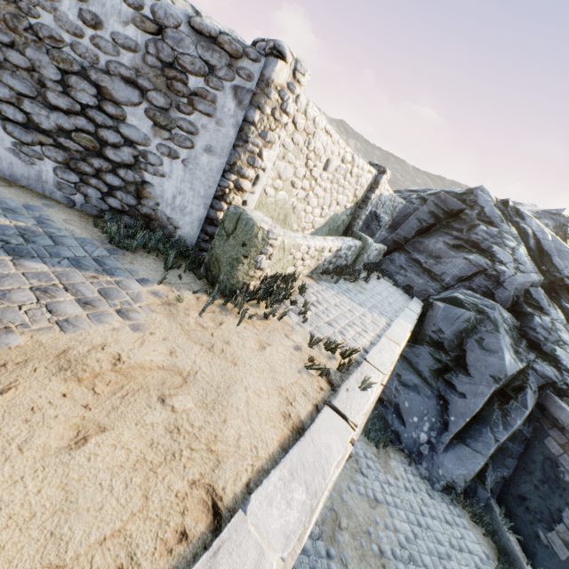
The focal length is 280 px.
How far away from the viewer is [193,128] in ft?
12.9

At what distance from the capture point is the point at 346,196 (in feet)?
26.3

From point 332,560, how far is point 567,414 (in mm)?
6887

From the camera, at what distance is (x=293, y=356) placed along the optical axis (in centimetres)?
364

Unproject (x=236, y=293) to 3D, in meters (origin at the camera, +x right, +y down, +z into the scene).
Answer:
(-0.69, 0.14, 4.13)

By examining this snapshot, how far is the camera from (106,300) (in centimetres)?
294

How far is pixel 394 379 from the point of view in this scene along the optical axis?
28.1 feet

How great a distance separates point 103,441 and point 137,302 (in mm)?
1598

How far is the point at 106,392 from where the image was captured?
6.91 ft

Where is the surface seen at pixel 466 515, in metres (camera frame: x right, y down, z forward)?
(4.58, 5.81, 7.16)

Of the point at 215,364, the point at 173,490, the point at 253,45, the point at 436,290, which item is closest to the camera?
the point at 173,490

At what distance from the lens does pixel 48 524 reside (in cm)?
141

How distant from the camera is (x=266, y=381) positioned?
2996mm

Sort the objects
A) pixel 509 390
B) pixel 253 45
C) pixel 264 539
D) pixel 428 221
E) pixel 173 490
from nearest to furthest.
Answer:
pixel 264 539, pixel 173 490, pixel 253 45, pixel 509 390, pixel 428 221

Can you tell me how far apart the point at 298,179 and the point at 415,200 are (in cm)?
1043

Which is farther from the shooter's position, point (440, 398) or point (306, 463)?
point (440, 398)

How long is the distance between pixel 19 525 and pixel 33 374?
0.94 metres

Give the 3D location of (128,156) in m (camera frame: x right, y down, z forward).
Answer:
(-2.23, -1.84, 4.07)

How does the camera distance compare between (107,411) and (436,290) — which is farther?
(436,290)

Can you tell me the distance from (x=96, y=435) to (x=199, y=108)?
389cm

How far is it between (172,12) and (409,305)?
26.7 ft

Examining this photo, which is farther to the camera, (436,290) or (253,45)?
(436,290)

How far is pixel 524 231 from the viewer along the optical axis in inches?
409
